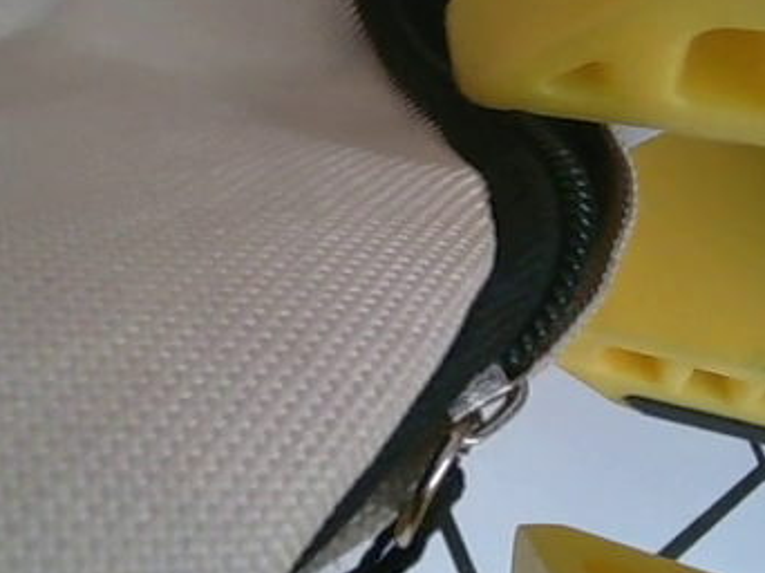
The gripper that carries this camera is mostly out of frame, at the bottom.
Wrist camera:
Say how far the tool tip is from the black zipper seen at <555, 175>. Report lengths in centimeters. Roughly is fine.
5
